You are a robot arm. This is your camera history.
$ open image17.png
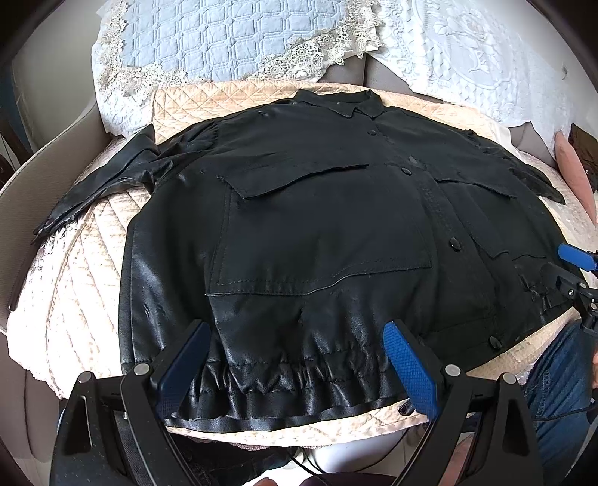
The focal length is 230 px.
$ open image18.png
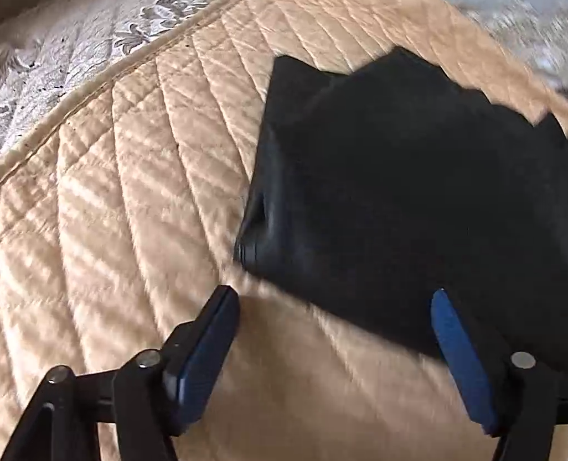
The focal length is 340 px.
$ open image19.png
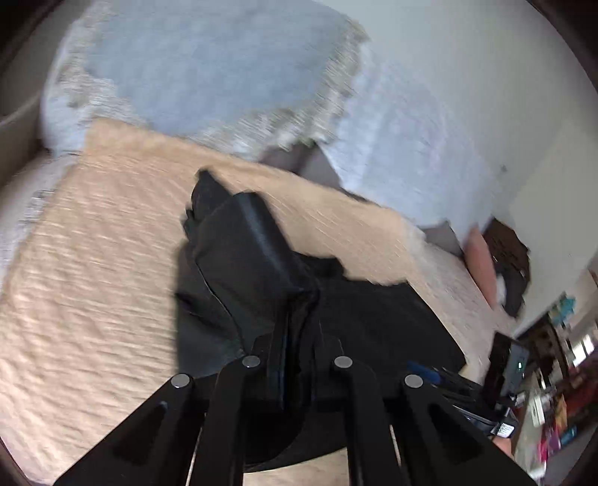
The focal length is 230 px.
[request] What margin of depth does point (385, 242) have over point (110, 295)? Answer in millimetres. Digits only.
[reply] 426
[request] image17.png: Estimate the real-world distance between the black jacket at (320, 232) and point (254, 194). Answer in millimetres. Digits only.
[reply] 82
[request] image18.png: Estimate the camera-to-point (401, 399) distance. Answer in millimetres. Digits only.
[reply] 114
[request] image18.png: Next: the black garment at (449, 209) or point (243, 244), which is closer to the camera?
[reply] point (243, 244)
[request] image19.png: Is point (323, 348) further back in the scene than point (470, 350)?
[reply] No.
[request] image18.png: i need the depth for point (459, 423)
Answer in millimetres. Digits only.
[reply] 111
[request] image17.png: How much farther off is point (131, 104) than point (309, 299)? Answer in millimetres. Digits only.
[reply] 206
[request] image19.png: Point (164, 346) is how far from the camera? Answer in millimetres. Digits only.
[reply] 189
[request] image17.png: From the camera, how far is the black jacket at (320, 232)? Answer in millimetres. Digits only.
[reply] 206
